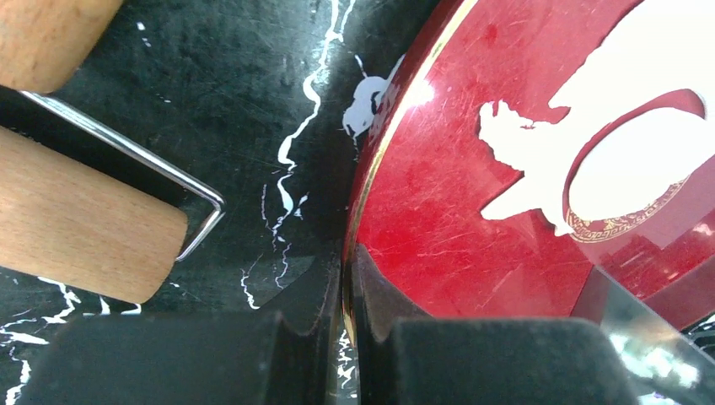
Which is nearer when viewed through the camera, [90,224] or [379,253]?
[90,224]

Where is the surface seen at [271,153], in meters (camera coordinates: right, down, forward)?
(-0.026, -0.017, 0.119)

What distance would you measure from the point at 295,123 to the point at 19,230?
7.4cm

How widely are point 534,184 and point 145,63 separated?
0.498 feet

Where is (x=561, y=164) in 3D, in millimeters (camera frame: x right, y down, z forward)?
(91, -18, 156)

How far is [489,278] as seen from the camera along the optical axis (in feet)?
0.629

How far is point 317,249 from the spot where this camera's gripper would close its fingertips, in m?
0.012

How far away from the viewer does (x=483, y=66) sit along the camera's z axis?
11.9 cm

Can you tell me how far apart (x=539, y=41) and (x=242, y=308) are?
0.505 ft

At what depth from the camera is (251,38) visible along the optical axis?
97 millimetres

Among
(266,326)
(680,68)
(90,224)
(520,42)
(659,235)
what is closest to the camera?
(266,326)

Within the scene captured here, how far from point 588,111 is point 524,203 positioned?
45 millimetres

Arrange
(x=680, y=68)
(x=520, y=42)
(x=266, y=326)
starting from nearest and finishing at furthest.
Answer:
1. (x=266, y=326)
2. (x=520, y=42)
3. (x=680, y=68)

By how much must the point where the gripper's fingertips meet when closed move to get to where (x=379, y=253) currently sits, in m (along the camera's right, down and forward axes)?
(0.015, 0.002, 0.004)

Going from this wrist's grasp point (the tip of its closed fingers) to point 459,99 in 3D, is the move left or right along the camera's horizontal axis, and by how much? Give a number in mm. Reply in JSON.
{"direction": "right", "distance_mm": 39}

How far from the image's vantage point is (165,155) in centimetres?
11.1

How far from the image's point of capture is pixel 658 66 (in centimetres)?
13.6

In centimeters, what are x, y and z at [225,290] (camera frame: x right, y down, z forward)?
(-5.2, 3.5, 15.2)

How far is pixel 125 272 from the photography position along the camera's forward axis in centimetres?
9.5

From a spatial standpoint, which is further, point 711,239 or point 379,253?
point 711,239

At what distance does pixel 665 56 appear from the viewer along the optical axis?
0.440 ft

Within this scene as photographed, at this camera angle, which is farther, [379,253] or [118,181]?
[379,253]

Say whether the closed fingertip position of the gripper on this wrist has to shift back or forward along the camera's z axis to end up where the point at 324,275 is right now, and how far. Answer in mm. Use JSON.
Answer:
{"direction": "back", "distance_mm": 46}

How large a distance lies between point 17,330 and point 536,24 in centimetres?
21.4

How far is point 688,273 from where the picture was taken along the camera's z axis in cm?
24.3

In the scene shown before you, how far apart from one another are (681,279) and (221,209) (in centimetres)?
30.1

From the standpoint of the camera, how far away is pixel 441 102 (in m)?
0.122
